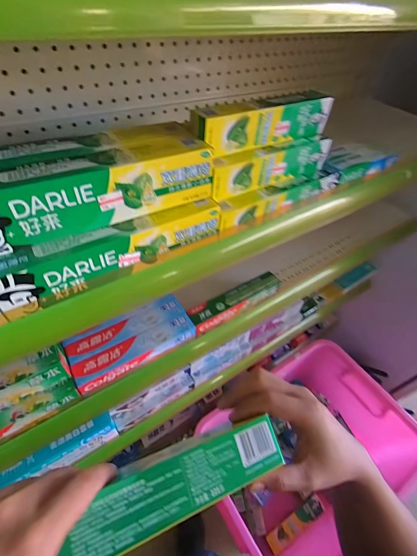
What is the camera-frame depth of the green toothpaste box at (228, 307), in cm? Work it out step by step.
Edges: (193, 323), (279, 280)
Physical size across the line of sight ≈ 19.3 cm
Size in pixels = √((279 - 193)² + (323 - 280)²) = 96 px
Focal length ≈ 280 px
Depth = focal length × physical size / size in pixels = 280 × 19.3 / 96 = 56.3 cm
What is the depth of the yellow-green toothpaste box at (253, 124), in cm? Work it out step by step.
Edges: (195, 135), (332, 106)
Physical size across the line of sight ≈ 17.3 cm
Size in pixels = √((332 - 195)² + (135 - 106)²) = 140 px
Depth = focal length × physical size / size in pixels = 280 × 17.3 / 140 = 34.6 cm
